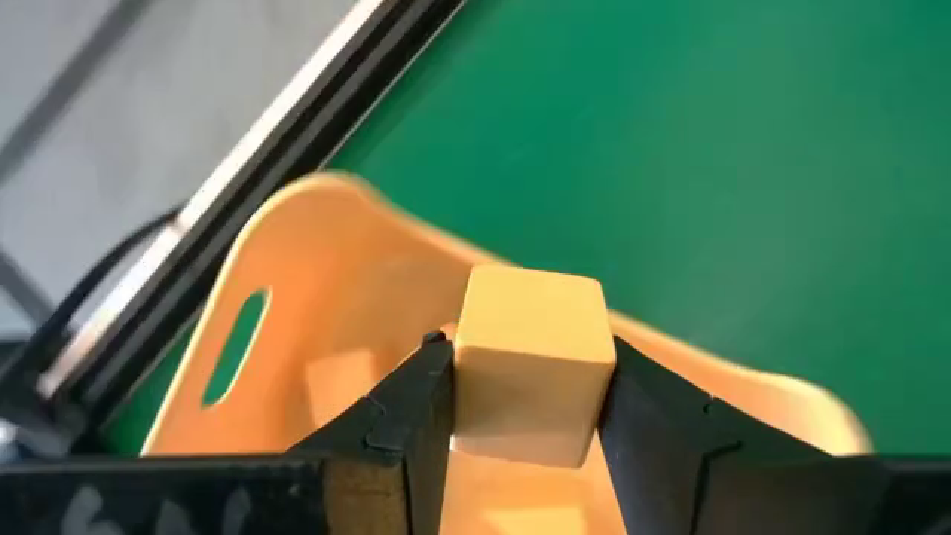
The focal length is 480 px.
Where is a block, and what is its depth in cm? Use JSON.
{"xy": [531, 364], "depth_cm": 8.6}
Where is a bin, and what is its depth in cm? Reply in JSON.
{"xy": [311, 321], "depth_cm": 20.2}
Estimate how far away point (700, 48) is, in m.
0.221
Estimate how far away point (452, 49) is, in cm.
23.5
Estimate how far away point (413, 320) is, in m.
0.223
